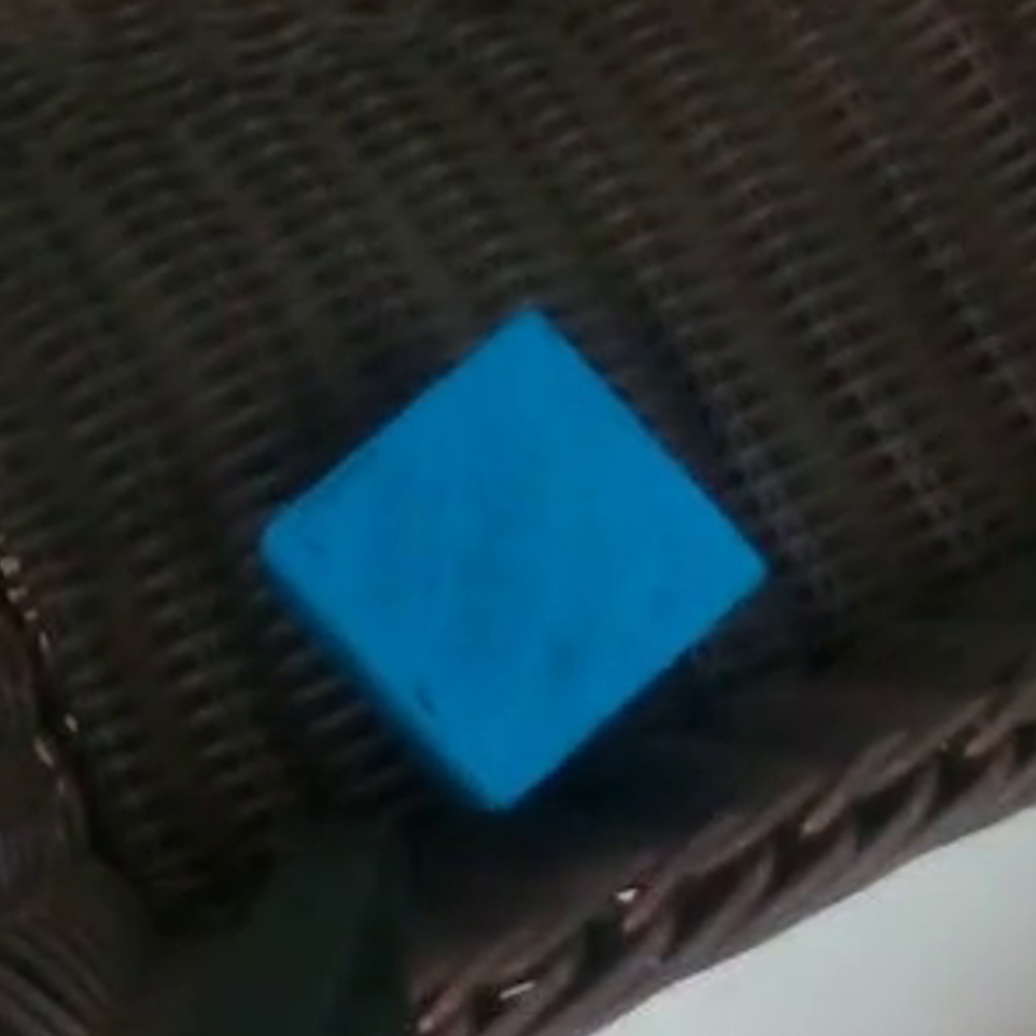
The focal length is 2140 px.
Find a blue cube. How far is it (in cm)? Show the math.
Location: (512, 558)
Endpoints: (367, 685), (649, 434)
Size in pixels = sqrt((649 - 367)**2 + (685 - 434)**2) = 378 px
Physical size ~ 5.0 cm
Depth = focal length * physical size / size in pixels = 2140 * 5.0 / 378 = 28.3 cm
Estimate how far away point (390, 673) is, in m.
0.275
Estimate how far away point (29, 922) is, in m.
0.276
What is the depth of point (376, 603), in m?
0.277
